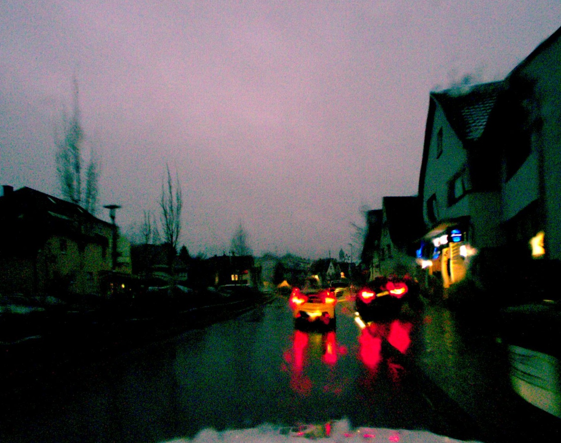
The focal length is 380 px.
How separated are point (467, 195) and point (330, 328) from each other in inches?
291

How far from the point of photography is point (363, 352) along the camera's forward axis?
26.5 feet

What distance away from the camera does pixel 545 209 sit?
932 centimetres

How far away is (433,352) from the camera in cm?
757

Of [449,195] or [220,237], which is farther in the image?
[220,237]

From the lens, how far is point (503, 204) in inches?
553

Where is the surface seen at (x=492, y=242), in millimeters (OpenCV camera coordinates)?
(8102, 791, 14028)

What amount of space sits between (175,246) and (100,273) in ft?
85.9

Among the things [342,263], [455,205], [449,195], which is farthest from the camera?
[342,263]

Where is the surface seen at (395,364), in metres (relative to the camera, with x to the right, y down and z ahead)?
(2.19, 2.65, 6.76)

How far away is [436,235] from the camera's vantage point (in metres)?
19.1

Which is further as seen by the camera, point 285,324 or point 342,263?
point 342,263

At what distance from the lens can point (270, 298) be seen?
41.0 metres

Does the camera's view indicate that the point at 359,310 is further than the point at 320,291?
Yes

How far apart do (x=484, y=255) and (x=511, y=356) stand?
12325 mm

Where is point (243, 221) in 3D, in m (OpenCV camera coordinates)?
(-2.91, 0.11, 31.47)

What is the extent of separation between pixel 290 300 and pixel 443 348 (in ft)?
24.6

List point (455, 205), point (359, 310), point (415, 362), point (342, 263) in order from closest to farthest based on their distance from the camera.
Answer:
point (415, 362), point (455, 205), point (359, 310), point (342, 263)

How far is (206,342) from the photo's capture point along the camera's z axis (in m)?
10.0

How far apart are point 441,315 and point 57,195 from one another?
45.4 feet

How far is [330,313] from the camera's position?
14217 mm

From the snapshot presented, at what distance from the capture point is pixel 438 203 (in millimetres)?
19176

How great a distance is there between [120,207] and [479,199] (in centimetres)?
1365
